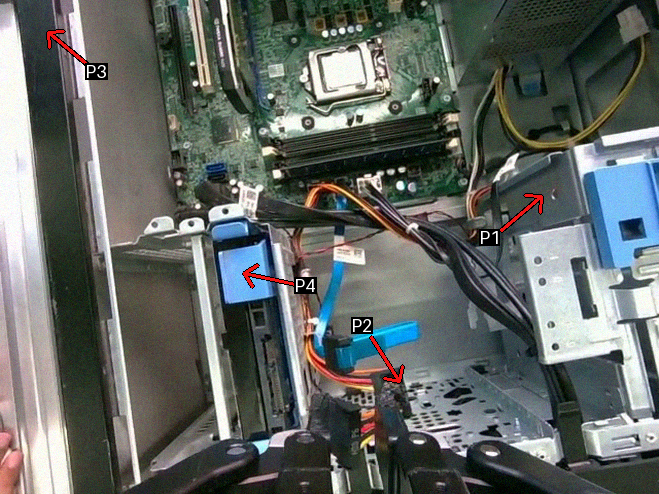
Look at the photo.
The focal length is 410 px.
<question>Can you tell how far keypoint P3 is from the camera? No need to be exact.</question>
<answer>The camera is 192 millimetres from keypoint P3.</answer>
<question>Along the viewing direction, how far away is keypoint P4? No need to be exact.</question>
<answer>The depth is 198 millimetres.</answer>
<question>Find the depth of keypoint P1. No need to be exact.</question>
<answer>That's 229 millimetres.</answer>
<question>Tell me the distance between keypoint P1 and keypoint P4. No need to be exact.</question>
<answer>My estimate is 169 millimetres.</answer>
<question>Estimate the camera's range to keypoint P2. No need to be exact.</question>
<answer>Approximately 205 millimetres.</answer>
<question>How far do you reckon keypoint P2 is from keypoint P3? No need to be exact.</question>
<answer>Straight line: 240 millimetres.</answer>
